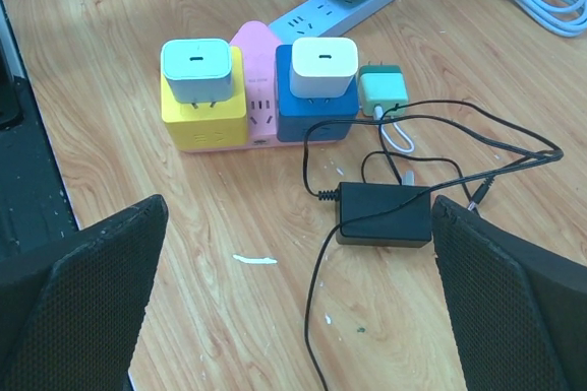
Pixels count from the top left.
### Measure the blue cube at x=302, y=114 to the plug at x=324, y=68, straight line. Answer in cm. Just the number.
4.6

### Find the true width of the plug at x=324, y=68. Answer in cm. Just the number.
4.3

### Quick one: depth of the yellow cube at x=207, y=125, in cm? Just the number.
31.2

